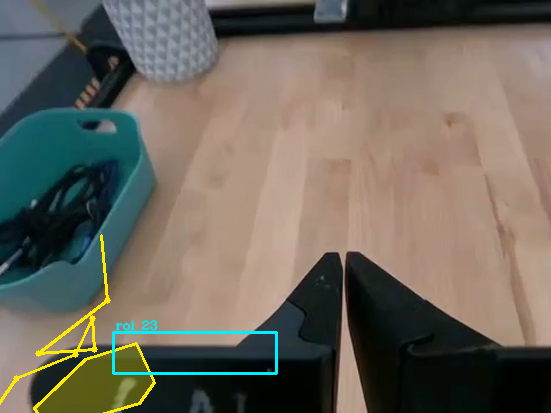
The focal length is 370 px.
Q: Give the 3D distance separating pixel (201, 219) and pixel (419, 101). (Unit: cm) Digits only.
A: 30.1
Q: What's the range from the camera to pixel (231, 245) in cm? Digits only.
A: 36.8
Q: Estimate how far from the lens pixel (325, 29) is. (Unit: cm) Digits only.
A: 58.8
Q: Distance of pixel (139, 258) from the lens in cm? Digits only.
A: 37.6
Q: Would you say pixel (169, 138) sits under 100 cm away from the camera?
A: Yes.
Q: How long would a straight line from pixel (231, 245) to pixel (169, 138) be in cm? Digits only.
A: 19.6
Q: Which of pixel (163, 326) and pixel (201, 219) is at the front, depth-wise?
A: pixel (163, 326)
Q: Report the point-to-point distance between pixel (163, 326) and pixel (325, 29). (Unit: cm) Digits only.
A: 49.8
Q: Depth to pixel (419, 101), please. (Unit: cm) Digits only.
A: 45.3
